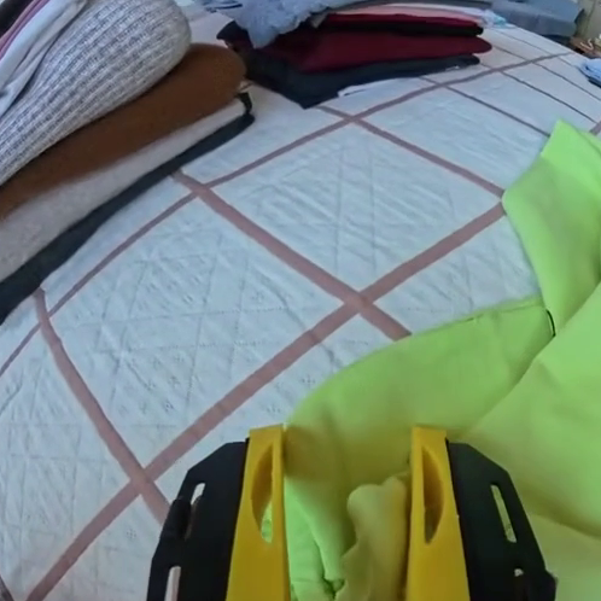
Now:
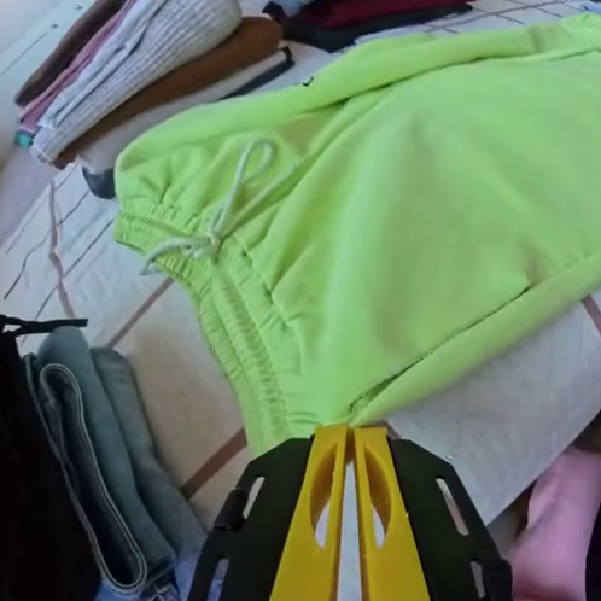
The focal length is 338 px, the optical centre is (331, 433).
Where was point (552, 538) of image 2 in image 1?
out of view
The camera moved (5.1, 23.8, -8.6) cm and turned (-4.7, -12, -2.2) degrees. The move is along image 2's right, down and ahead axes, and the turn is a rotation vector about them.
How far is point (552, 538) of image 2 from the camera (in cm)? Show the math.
In image 1: out of view, so can't triangulate
Depth by eye ~ 43.2 cm
